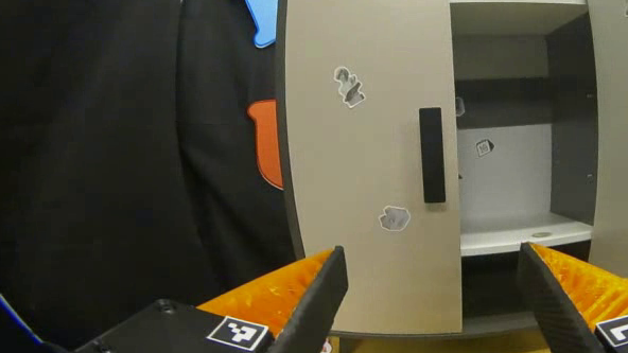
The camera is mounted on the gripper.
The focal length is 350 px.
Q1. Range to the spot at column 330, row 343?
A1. 76.5 cm.

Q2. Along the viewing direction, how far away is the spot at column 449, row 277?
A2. 49.3 cm.

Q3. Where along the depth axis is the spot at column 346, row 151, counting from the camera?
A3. 47.9 cm.

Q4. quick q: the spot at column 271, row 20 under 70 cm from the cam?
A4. No.

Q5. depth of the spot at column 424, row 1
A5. 39.1 cm.

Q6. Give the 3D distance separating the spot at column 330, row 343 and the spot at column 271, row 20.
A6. 100.8 cm.

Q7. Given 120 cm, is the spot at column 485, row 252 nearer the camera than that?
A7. Yes.

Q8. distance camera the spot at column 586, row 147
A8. 44.6 cm.

